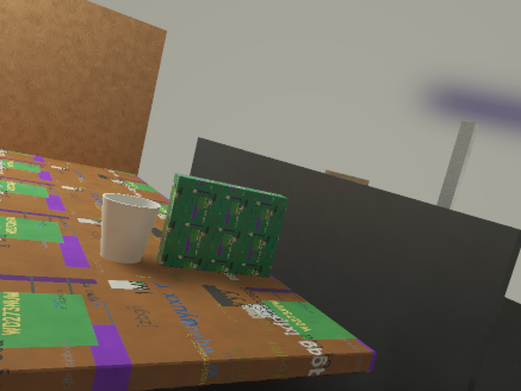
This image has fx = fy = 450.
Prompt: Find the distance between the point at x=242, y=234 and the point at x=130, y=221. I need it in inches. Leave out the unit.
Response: 7.7

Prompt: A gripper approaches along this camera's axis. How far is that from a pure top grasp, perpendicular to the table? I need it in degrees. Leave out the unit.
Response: 84

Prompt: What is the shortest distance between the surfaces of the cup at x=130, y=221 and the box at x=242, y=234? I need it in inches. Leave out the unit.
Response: 0.6

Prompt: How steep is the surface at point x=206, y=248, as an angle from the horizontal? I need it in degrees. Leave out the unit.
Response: 90

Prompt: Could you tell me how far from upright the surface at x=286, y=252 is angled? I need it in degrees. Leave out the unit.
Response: 0

